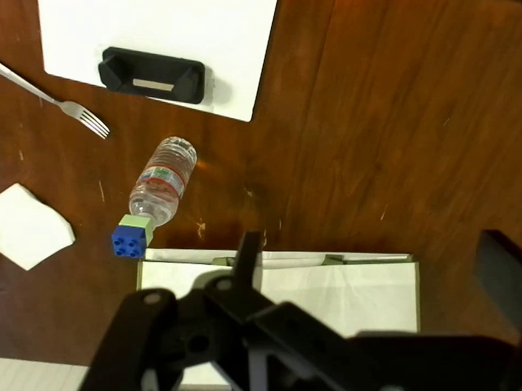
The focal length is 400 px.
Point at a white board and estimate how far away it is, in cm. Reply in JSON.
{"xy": [212, 31], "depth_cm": 54.3}
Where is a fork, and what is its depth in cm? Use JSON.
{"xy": [74, 110], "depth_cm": 61.0}
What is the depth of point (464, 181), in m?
0.700
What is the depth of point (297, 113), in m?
0.619
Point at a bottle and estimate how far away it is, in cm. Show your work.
Position in the image: (161, 183)
Edges: (143, 170), (184, 190)
Span in the image = sqrt((184 - 143)**2 + (190 - 170)**2) = 46 px
True span ~ 6.0 cm
Depth = focal length * true span / span in the image = 400 * 6.0 / 46 = 52.2 cm
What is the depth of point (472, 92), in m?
0.604
